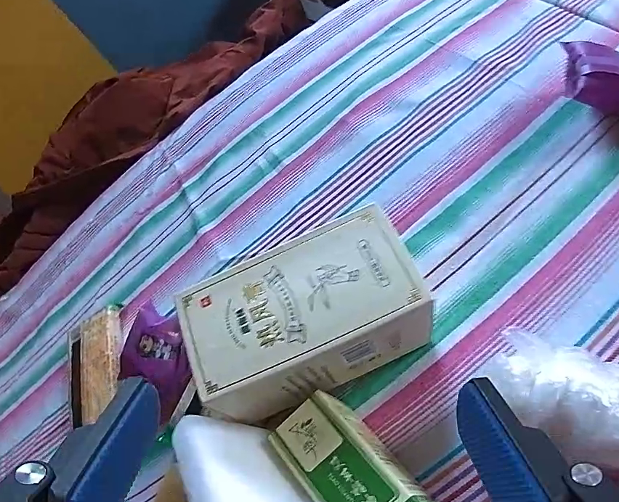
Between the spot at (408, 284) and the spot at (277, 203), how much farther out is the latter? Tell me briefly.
Estimated 135 mm.
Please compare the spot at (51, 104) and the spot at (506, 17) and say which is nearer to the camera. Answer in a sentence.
I'd say the spot at (506, 17).
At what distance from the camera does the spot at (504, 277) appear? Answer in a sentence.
The camera is 197 mm from the spot at (504, 277).
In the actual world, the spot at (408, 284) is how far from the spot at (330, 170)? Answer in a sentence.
I'd say 145 mm.
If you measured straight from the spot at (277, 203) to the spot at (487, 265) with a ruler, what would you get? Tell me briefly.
Straight line: 147 mm.
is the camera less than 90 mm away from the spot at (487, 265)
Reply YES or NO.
NO.
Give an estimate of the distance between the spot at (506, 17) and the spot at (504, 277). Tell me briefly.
Looks like 226 mm.
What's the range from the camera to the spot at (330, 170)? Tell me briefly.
290 mm.
